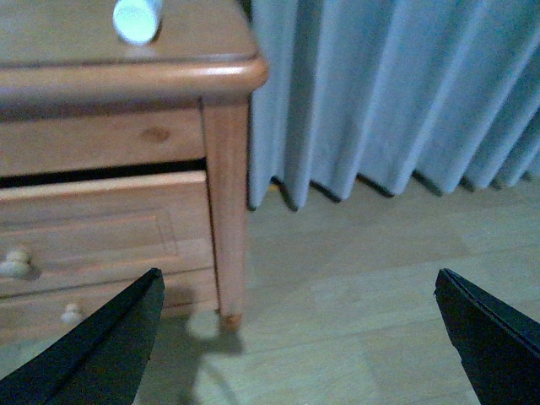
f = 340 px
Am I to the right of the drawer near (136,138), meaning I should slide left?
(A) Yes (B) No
A
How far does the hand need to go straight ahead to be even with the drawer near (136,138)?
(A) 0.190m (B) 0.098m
A
